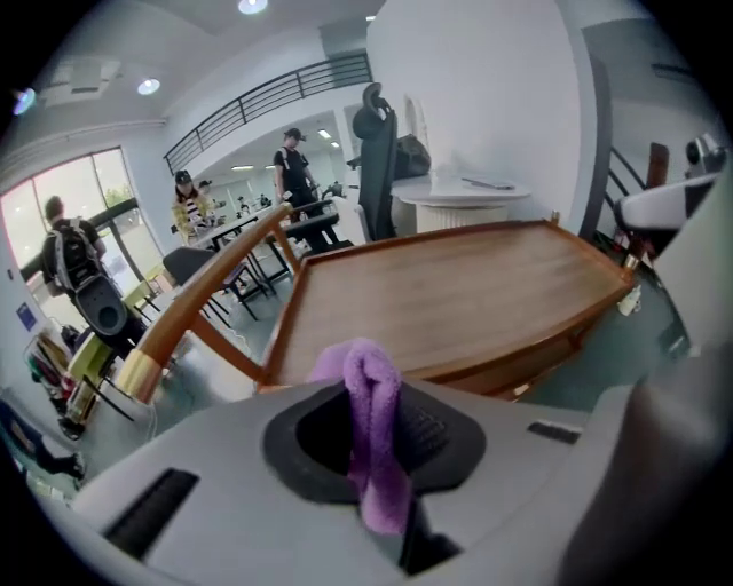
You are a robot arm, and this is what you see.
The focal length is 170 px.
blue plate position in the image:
not in this picture
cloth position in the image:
<372, 411>
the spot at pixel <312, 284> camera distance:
31.1 centimetres
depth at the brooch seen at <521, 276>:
not found
